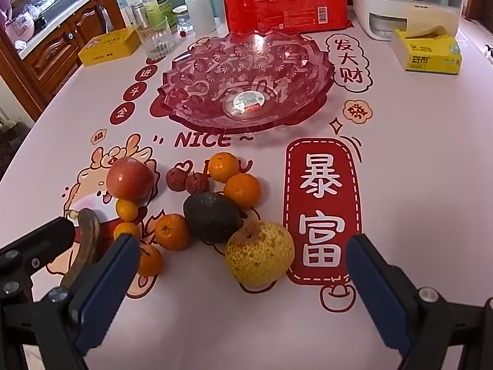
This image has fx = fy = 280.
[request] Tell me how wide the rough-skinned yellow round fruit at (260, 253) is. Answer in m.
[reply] 0.069 m.
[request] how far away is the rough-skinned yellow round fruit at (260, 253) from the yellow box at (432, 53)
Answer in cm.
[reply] 48.7 cm.
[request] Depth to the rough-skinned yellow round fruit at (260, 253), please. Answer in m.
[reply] 0.252 m.
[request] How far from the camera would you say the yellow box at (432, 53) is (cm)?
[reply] 42.0 cm.
